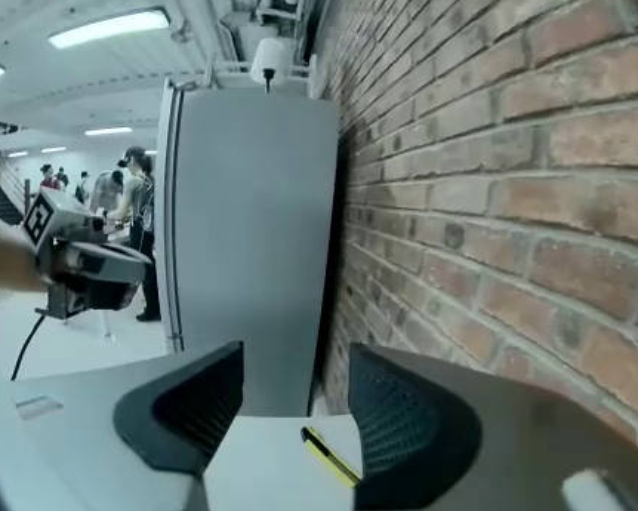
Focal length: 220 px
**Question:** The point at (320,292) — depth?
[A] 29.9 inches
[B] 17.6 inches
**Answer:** A

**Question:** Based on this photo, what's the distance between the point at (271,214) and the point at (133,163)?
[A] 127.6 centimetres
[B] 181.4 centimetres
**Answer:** A

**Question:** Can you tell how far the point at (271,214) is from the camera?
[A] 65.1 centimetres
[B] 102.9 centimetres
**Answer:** A

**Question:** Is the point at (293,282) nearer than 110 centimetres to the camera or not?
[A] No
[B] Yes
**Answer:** B

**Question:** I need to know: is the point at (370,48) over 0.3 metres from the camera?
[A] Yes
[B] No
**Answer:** A

